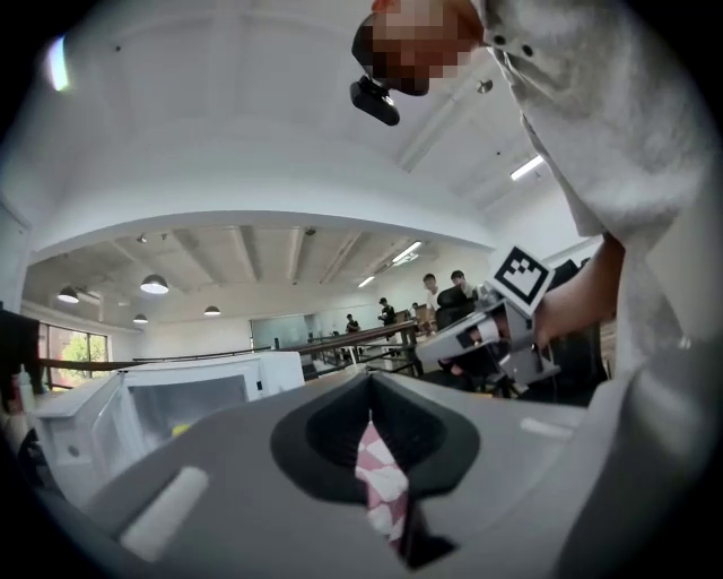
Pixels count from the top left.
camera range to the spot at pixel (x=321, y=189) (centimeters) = 160
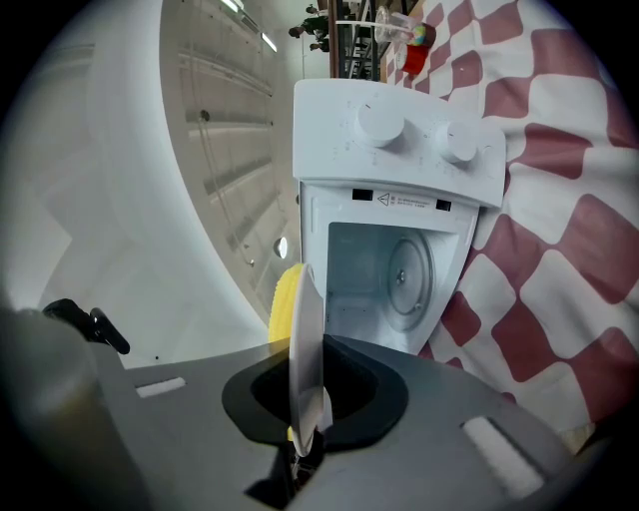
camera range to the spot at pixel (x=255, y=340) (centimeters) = 288
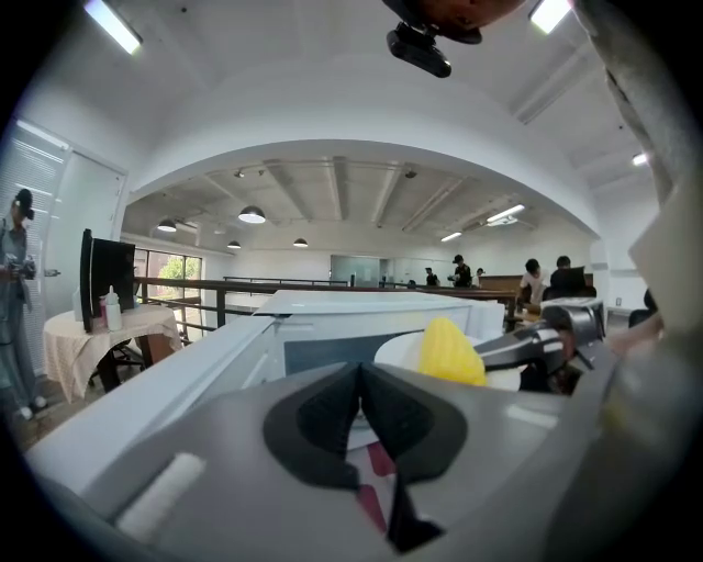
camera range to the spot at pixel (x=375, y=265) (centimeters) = 499
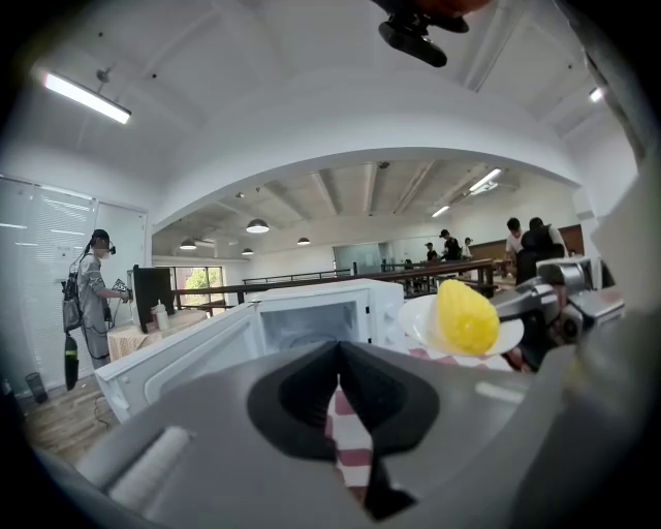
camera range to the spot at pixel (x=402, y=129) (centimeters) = 117
